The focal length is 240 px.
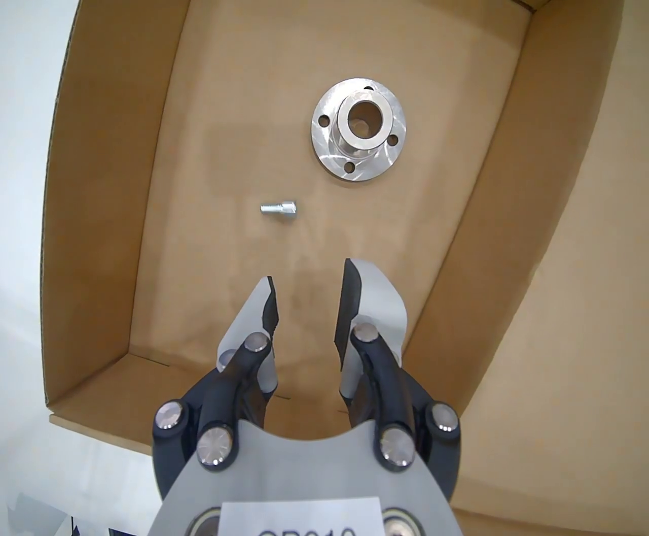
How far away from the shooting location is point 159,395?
0.505ft

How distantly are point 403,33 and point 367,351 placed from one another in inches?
6.79

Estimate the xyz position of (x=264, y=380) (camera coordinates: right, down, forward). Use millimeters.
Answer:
(-19, 39, 82)

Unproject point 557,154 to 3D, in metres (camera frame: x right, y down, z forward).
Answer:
(0.106, -0.049, 0.102)

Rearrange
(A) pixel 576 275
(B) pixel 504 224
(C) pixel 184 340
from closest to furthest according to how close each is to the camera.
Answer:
(A) pixel 576 275 < (B) pixel 504 224 < (C) pixel 184 340

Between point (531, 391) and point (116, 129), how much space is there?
236 millimetres

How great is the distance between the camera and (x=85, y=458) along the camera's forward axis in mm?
204

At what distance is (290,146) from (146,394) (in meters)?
0.179

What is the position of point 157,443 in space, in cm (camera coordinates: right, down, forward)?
(-4.2, 4.6, 6.0)

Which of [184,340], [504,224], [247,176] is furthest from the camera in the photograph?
[184,340]

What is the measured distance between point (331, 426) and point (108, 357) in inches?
6.23

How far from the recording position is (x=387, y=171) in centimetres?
14.9

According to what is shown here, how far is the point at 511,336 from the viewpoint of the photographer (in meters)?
0.107

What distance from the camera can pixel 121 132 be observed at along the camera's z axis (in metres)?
0.115

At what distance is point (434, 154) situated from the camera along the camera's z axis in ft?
0.481

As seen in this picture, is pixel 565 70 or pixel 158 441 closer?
pixel 158 441

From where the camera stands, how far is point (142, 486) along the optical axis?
211 mm

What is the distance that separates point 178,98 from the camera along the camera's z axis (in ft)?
0.450

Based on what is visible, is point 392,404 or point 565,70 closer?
point 392,404

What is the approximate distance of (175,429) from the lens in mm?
62

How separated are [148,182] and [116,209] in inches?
1.01

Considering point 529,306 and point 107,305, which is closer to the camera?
point 529,306

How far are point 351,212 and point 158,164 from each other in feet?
0.402
